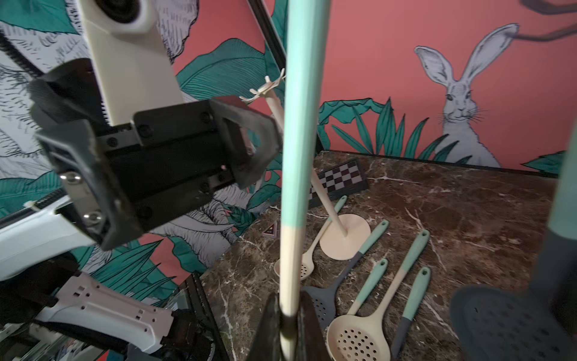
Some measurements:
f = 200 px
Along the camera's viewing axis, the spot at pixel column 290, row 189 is 0.07 m out.
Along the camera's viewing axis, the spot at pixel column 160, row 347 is 0.39 m out.
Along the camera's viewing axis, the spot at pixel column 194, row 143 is 0.15 m out.
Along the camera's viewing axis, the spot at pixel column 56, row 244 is 0.23 m out.
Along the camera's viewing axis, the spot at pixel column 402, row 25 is 0.47 m out.
